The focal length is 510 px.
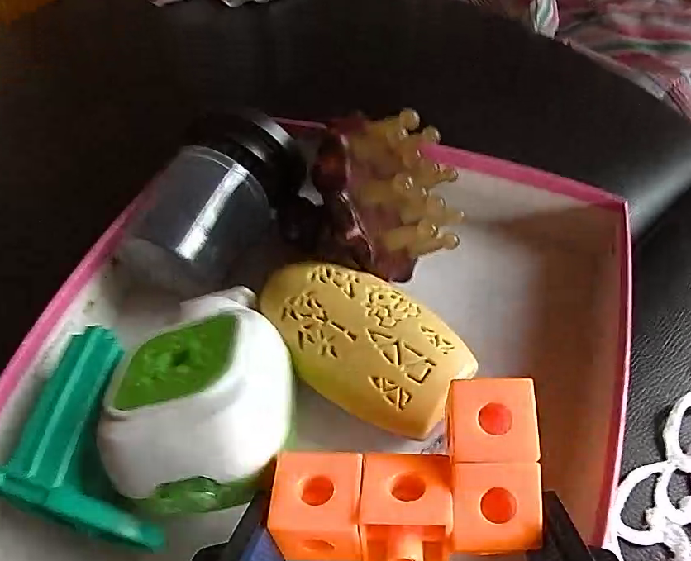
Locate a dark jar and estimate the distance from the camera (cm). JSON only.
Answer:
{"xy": [206, 209], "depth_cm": 17.7}

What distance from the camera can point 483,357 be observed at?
0.563ft

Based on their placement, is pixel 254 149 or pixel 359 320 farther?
pixel 254 149

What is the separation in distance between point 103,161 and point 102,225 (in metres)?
0.06

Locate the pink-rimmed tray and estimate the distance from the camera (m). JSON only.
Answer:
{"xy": [623, 300], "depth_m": 0.153}

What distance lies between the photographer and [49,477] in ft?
0.38

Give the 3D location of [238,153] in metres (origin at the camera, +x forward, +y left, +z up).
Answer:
(0.186, 0.041, 0.049)

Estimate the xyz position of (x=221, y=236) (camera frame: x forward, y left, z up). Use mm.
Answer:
(181, 45, 17)

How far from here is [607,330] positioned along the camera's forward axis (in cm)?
15.5

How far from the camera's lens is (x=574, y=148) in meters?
0.27

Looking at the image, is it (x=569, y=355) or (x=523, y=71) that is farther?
(x=523, y=71)

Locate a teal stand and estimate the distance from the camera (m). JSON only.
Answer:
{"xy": [65, 449], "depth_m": 0.122}

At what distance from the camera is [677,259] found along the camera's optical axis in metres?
0.21

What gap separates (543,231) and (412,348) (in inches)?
3.65

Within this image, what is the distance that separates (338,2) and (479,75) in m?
0.19

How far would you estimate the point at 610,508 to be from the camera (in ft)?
0.35

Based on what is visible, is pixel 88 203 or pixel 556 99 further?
pixel 556 99

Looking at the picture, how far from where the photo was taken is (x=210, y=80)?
0.34 metres

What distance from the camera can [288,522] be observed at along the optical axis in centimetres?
9.9

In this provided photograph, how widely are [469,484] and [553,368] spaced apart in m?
0.08
